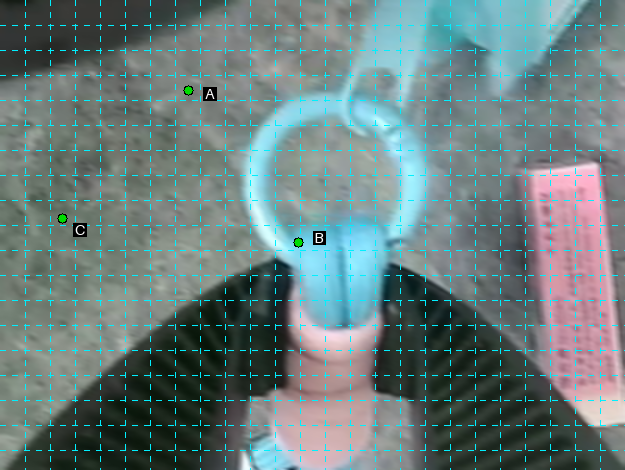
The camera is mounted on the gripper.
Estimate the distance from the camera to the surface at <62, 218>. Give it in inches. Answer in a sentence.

In this image, the depth of the surface at <62, 218> is roughly 7.9 inches.

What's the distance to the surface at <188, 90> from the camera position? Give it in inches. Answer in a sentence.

The surface at <188, 90> is at a depth of 7.7 inches.

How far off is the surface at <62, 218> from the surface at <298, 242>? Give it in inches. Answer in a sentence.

The distance separating the surface at <298, 242> and the surface at <62, 218> is roughly 3.6 inches.

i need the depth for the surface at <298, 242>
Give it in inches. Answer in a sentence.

The distance from the camera to the surface at <298, 242> is 5.0 inches.

